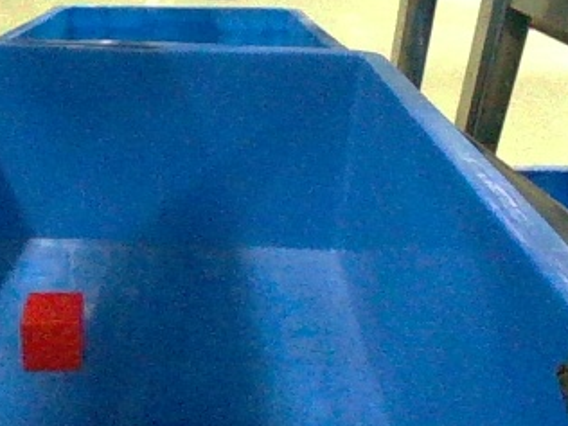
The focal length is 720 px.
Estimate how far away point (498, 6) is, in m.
0.919
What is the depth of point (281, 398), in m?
0.432
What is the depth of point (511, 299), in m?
0.264
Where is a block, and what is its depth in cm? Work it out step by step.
Pixel: (54, 331)
Edges: (53, 292), (53, 371)
Apparent size = 371 − 292 = 79 px
Actual size ≈ 4.9 cm
Depth = focal length × actual size ÷ apparent size = 720 × 4.9 ÷ 79 = 44.7 cm
